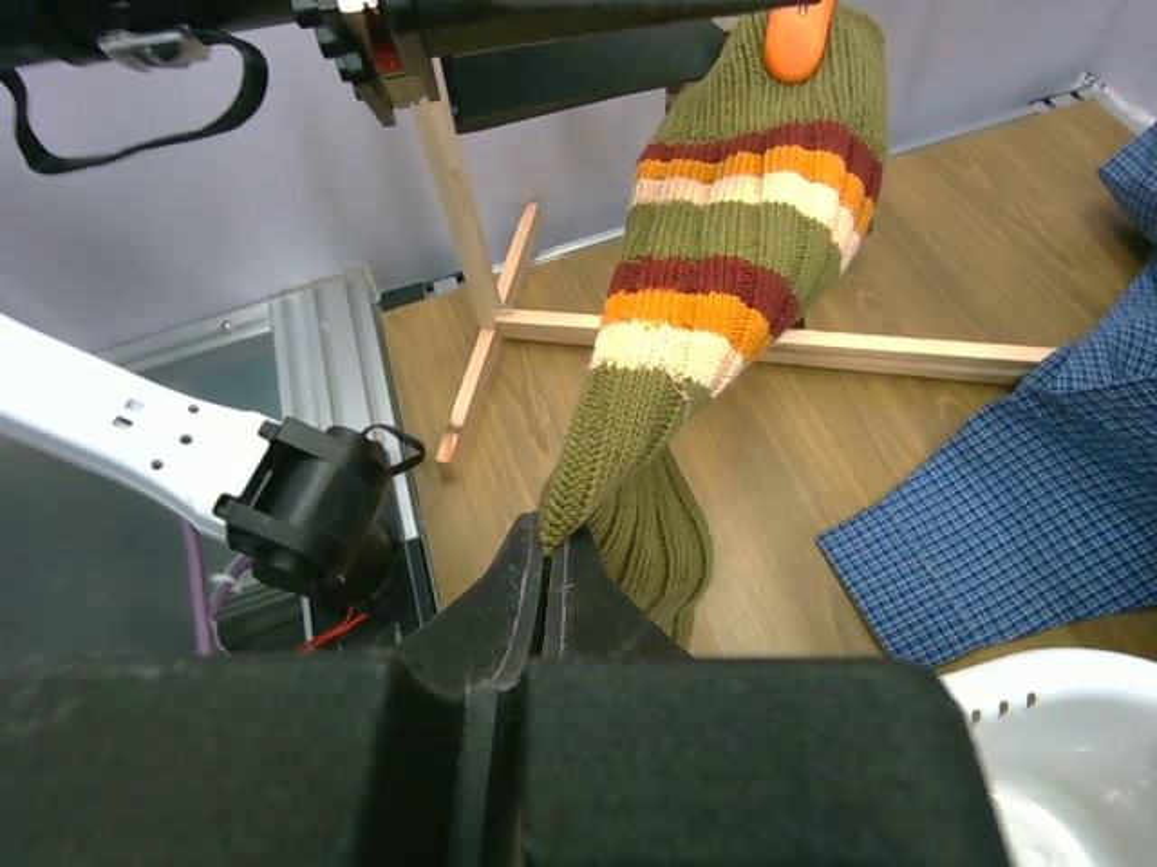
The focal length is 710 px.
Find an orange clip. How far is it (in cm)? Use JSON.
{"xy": [792, 46], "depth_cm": 16.3}
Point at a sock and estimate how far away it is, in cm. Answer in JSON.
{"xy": [761, 170], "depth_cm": 15.6}
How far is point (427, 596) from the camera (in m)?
0.48
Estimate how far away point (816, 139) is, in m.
0.16
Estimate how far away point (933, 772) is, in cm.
3.0
